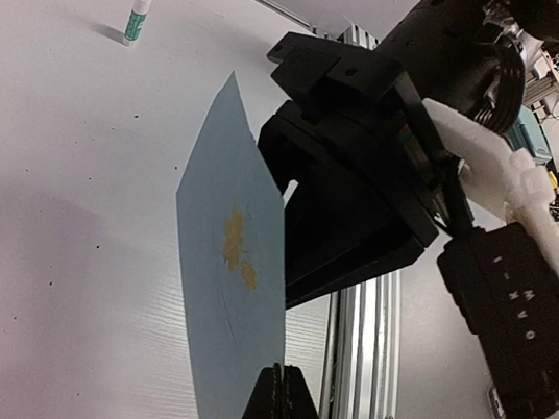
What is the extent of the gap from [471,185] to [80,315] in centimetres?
32.4

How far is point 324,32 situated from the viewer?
664 mm

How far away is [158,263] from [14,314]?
15.5cm

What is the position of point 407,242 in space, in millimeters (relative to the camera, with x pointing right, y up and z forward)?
(47, -12, 125)

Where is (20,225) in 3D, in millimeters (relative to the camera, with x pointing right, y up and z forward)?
(-248, -17, 278)

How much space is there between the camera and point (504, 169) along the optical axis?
0.255ft

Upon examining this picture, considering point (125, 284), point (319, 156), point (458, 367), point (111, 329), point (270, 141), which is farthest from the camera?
point (458, 367)

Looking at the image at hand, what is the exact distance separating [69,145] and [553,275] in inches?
15.65

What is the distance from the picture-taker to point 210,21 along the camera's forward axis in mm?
489

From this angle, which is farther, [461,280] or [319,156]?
[319,156]

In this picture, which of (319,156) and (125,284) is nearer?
(319,156)

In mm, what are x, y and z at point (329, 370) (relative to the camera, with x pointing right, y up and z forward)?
(60, -198, 403)

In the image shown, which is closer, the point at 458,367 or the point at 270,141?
the point at 270,141

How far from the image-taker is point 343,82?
0.299ft

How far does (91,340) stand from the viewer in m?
0.282

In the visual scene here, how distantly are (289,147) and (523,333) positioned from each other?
0.102 m

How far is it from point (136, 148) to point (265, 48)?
286 millimetres

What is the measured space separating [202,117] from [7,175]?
0.795 feet

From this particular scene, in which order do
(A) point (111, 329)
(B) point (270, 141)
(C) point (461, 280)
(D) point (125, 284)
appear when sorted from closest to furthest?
(C) point (461, 280)
(B) point (270, 141)
(A) point (111, 329)
(D) point (125, 284)

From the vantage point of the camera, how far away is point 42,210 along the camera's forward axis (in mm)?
294

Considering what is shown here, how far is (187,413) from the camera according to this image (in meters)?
0.304

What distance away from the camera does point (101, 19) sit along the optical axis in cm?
38.9

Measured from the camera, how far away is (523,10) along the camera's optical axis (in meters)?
0.084
